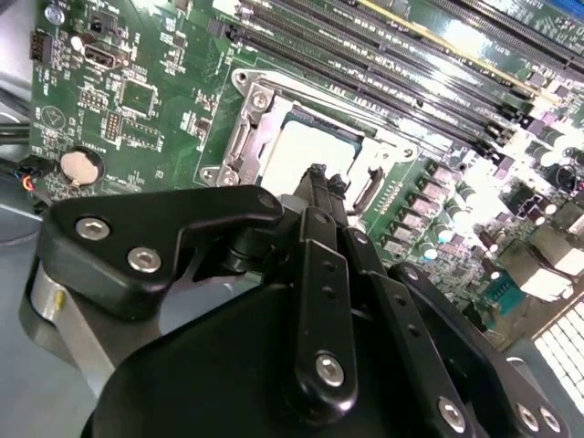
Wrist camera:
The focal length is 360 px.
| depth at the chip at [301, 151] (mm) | 185 |
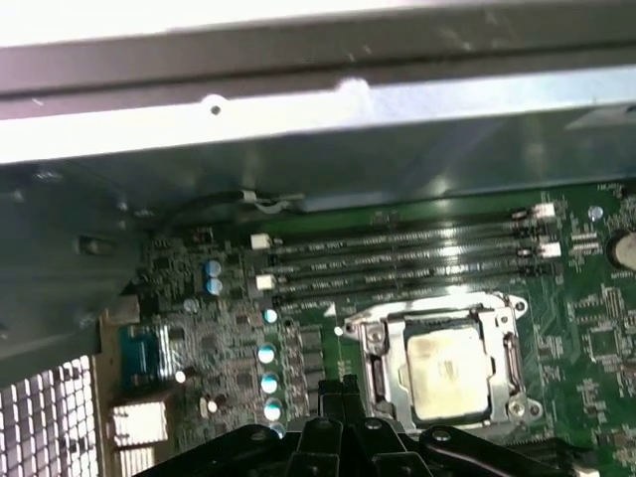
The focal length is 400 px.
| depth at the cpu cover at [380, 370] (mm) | 205 |
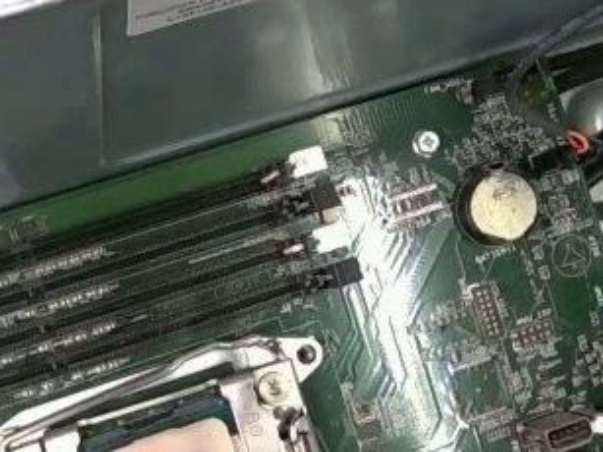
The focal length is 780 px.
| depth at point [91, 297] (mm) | 205 |
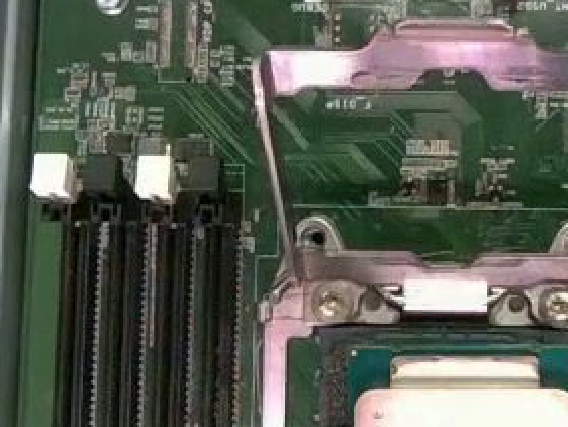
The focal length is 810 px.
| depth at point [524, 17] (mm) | 165 |
